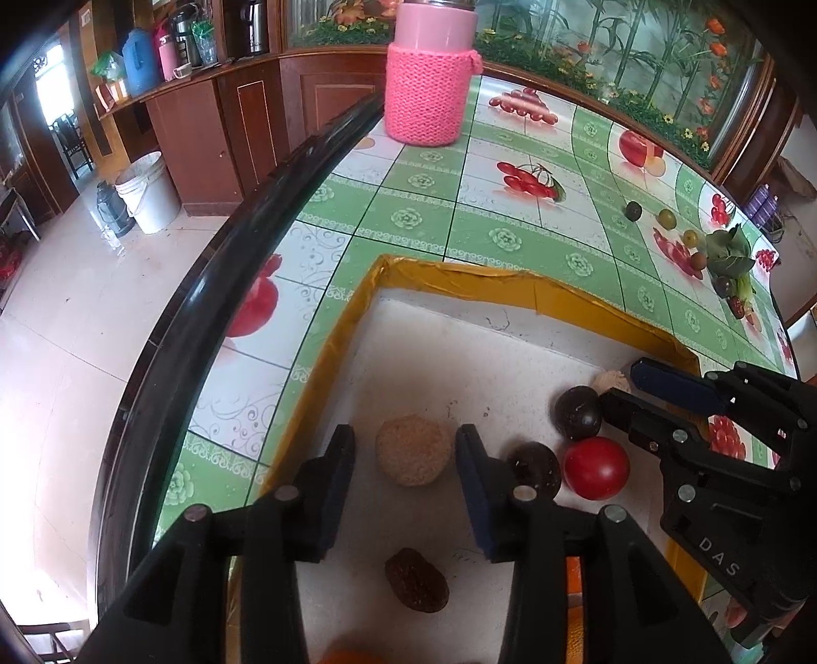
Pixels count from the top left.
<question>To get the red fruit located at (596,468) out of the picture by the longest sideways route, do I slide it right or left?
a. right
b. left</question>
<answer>b</answer>
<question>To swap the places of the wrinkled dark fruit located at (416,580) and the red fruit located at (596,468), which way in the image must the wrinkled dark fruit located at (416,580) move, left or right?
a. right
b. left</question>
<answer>a</answer>
